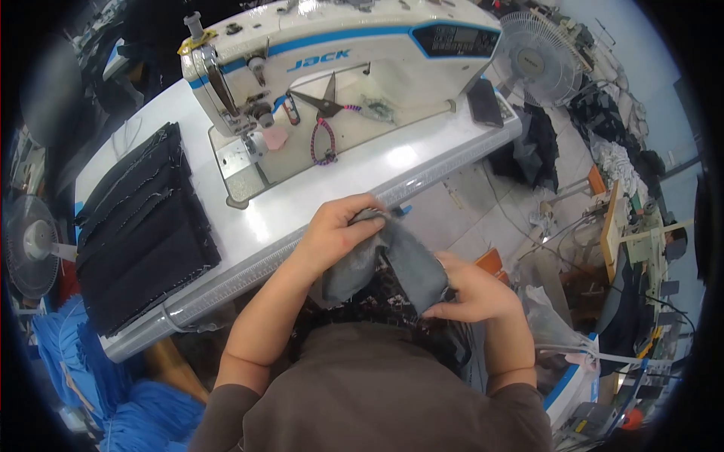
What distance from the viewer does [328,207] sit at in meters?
0.25

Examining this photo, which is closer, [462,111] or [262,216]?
[262,216]

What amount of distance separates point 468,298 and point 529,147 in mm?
1063

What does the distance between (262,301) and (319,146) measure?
0.822 ft

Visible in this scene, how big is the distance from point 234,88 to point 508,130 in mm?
579

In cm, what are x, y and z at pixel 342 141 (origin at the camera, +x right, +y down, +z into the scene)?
(-2.7, -14.4, 37.4)

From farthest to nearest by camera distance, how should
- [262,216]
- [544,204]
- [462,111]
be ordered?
[544,204], [462,111], [262,216]

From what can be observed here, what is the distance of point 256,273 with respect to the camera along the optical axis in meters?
0.32

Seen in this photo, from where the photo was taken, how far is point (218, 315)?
1.344 feet

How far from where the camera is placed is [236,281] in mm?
312

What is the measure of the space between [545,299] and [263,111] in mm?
990

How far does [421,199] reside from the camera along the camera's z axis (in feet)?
3.89

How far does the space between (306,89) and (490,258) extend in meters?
0.70

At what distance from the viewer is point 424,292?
10.01 inches

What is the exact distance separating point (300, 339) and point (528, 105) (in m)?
1.57

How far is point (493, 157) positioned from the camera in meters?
1.24

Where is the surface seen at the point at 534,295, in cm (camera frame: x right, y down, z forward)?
(67.2, 26.0, 66.7)

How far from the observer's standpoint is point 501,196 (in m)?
1.17

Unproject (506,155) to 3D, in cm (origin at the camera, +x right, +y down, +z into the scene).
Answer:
(99.0, -48.1, 127.0)

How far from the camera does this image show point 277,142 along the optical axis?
0.35 m

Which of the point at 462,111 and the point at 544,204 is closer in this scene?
the point at 462,111

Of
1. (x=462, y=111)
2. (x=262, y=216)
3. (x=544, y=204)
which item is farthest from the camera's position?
(x=544, y=204)
